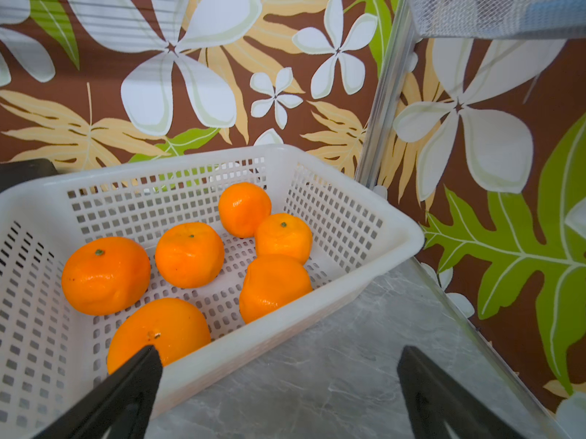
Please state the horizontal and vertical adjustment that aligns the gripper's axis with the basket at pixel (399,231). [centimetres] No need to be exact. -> The in-plane displacement from the gripper axis to the basket at pixel (399,231) amounts to 12 centimetres right and 3 centimetres down.
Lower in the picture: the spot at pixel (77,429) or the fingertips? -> In the picture, the spot at pixel (77,429) appears lower than the fingertips.
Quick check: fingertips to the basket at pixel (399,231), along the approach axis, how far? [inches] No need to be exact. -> Looks like 6 inches.
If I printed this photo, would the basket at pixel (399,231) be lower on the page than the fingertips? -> No.
